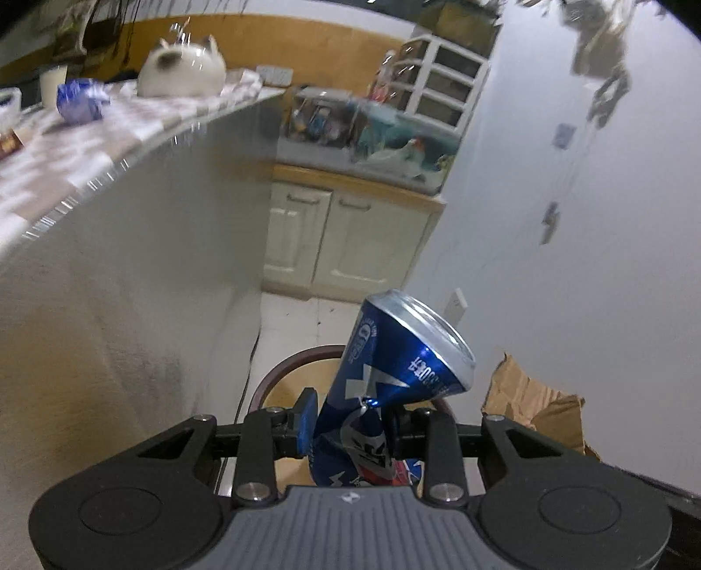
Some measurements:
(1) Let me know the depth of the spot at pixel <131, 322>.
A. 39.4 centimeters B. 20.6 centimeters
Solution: B
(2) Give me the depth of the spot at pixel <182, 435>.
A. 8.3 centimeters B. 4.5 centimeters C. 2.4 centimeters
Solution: A
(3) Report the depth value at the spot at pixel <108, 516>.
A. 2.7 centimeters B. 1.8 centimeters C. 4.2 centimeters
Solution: C
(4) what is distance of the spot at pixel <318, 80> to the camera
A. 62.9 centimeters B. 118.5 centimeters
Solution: B
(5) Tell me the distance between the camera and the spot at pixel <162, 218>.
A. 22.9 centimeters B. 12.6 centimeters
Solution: A
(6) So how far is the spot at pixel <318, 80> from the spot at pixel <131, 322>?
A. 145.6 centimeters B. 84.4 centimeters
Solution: A
